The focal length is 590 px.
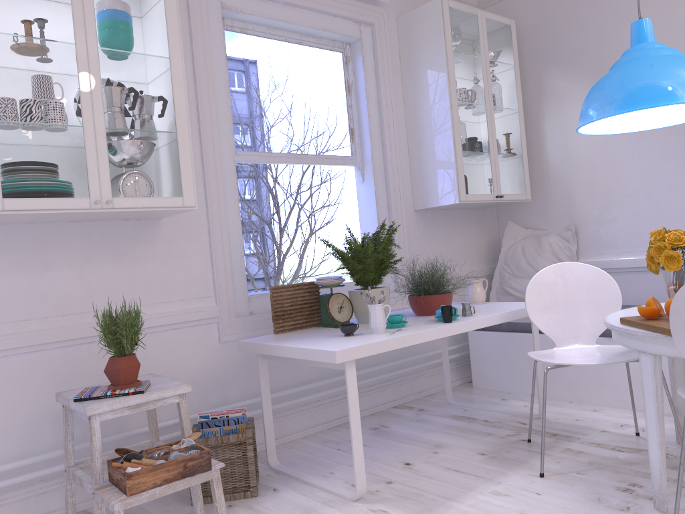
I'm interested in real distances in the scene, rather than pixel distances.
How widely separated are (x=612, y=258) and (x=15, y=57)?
3581mm

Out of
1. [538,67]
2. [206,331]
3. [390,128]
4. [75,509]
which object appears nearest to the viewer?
[75,509]

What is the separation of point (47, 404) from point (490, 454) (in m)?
1.97

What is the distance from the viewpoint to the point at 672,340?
1.88 metres

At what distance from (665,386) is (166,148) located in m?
2.28

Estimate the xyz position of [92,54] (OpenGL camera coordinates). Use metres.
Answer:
(-0.98, 0.80, -2.34)

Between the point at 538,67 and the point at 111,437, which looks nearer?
the point at 111,437

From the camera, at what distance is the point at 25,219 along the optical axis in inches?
92.7

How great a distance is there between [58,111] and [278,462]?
1813 mm

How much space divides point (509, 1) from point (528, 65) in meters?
0.52

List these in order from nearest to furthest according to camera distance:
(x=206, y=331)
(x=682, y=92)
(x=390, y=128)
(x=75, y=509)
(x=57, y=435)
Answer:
(x=682, y=92) < (x=75, y=509) < (x=57, y=435) < (x=206, y=331) < (x=390, y=128)

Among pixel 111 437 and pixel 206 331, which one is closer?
pixel 111 437

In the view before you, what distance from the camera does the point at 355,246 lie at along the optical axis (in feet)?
9.43

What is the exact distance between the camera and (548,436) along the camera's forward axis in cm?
291

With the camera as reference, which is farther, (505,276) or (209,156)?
(505,276)

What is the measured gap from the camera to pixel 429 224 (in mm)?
4144

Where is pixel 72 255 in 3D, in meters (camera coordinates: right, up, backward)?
(-1.19, 0.01, -2.62)

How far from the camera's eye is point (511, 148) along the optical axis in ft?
13.6

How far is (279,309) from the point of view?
2.93 m

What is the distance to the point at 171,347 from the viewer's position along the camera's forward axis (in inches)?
114

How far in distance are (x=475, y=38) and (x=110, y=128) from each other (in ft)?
8.47

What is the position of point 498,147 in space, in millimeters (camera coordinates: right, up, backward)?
(1066, 747, -4050)

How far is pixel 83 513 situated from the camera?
248 cm
